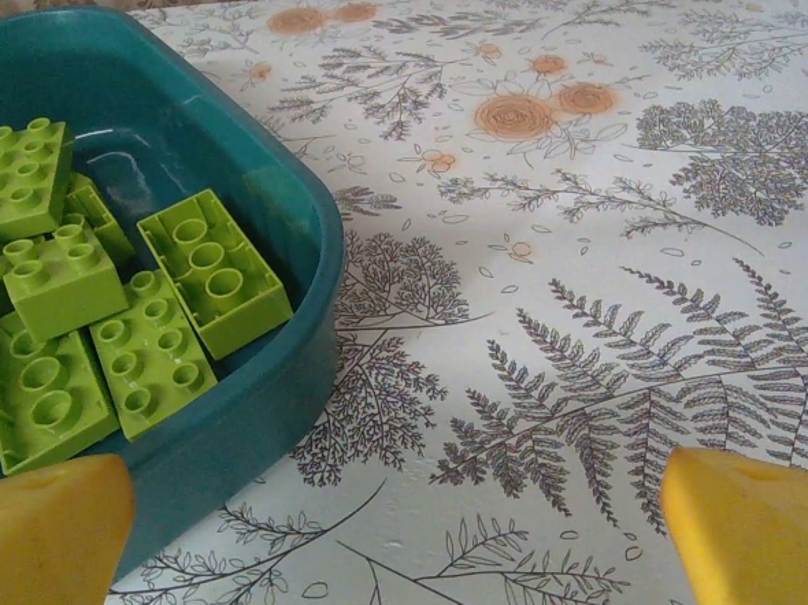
- distance from fingertips to the dark teal tray at <162, 136> (inches): 8.8
